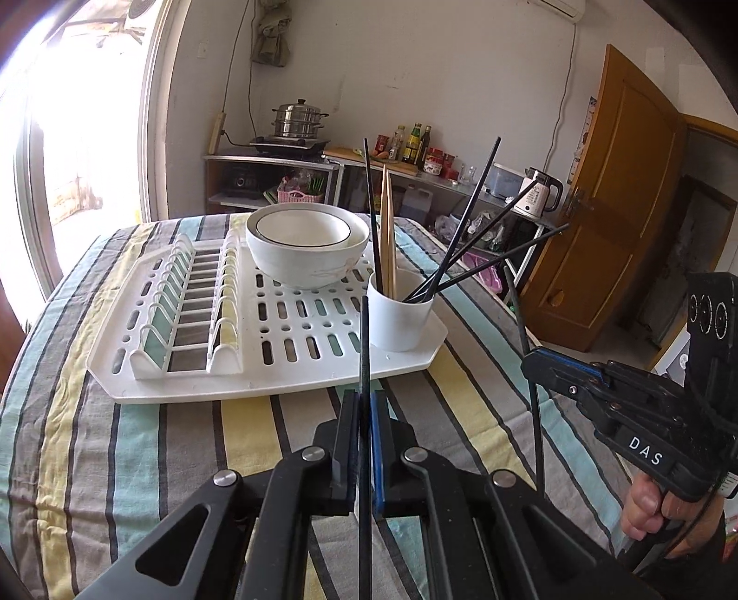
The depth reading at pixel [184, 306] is 11.1 inches.
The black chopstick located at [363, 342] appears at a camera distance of 6.0 inches.
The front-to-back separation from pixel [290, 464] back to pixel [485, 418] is 7.2 inches.
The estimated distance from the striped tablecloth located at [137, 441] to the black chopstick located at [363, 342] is 8.0 inches.
